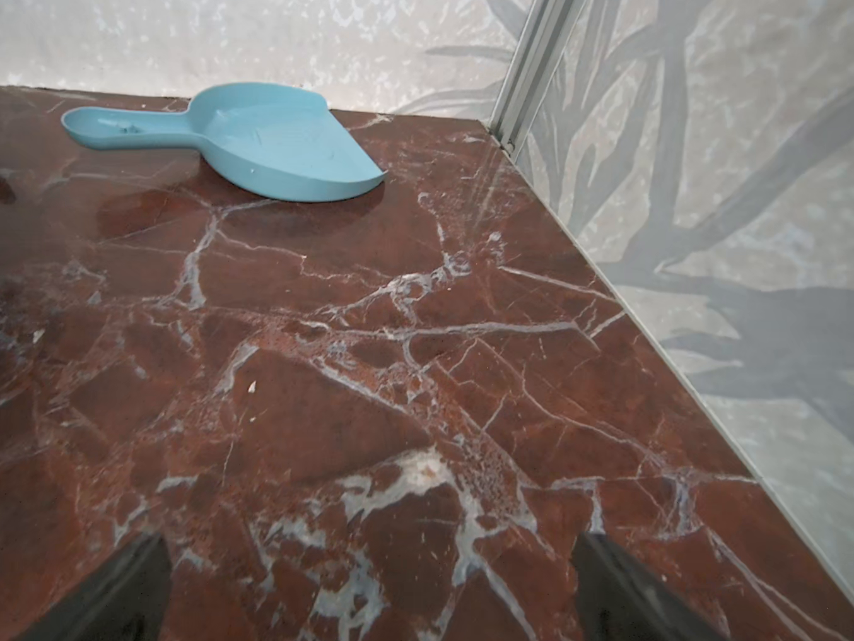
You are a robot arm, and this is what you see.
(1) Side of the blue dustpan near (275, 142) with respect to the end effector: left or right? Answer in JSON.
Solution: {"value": "left"}
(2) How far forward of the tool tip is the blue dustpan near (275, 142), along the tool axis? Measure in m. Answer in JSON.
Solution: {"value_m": 0.287}
